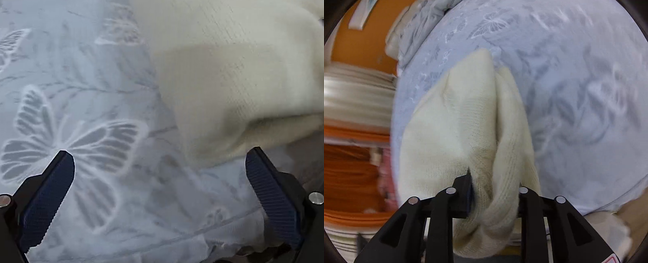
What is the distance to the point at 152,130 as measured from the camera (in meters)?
0.211

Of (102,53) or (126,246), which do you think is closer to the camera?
(126,246)

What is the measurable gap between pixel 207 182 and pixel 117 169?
7.6cm

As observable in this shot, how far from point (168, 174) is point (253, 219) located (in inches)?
3.61

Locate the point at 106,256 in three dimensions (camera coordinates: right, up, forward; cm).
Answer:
(-4.8, -11.4, 18.8)

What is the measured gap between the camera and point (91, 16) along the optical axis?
26.0 cm

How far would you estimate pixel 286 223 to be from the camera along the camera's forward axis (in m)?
0.073

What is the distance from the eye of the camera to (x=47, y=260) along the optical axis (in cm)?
18.4

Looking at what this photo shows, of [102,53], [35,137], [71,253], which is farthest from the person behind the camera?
[102,53]

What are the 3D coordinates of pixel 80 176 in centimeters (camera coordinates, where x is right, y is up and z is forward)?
(-7.1, -4.2, 19.8)

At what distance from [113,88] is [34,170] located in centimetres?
11.3

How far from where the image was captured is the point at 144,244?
190 millimetres

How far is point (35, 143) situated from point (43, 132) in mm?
14

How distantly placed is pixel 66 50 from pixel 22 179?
150 mm

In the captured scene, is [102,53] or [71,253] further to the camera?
[102,53]

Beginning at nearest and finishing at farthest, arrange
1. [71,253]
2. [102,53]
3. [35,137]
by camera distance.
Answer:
[71,253] < [35,137] < [102,53]

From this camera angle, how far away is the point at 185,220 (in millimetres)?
193

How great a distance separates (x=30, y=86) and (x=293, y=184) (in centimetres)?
25.4

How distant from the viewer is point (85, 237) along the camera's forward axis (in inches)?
7.35

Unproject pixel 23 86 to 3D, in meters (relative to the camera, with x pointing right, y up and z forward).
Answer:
(-0.155, 0.043, 0.229)

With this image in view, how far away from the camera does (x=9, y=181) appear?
0.642 ft

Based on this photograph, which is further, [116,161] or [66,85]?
[66,85]

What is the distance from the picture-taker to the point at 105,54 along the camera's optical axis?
240 mm
